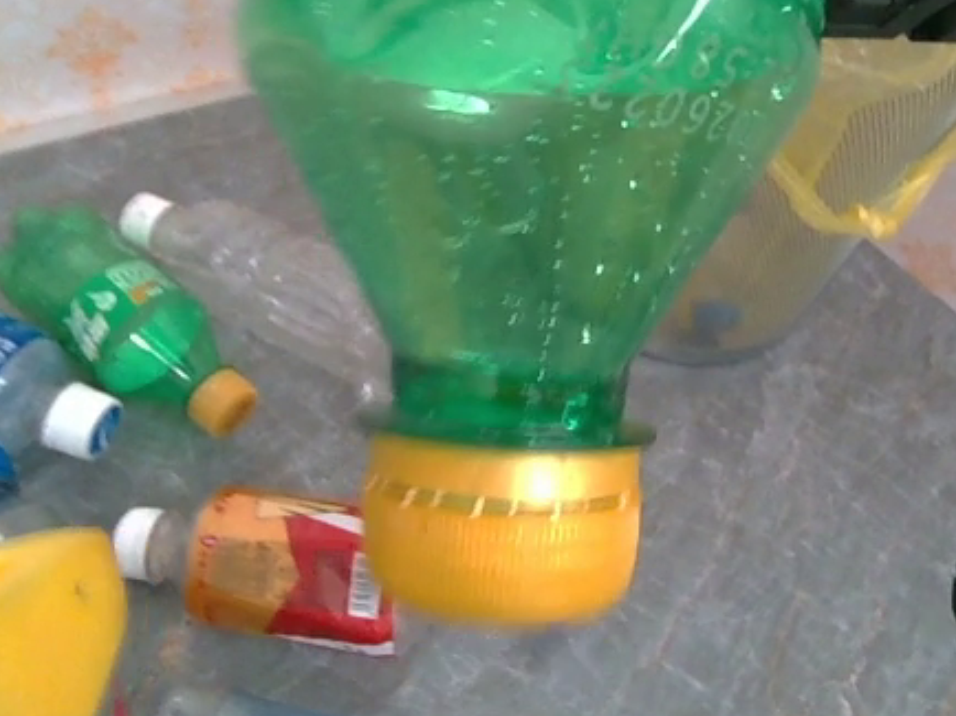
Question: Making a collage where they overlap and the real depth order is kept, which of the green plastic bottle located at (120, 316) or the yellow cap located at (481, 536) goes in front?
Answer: The yellow cap

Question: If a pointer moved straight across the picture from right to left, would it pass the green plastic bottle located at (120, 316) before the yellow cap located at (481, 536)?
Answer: No

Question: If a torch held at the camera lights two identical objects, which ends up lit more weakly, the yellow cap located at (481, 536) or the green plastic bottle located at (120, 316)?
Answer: The green plastic bottle

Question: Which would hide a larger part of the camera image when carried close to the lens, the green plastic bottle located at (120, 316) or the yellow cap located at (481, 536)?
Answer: The green plastic bottle

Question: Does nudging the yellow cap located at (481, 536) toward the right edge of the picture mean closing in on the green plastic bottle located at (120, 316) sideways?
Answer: No

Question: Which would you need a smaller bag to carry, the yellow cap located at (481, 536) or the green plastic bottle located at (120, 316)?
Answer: The yellow cap

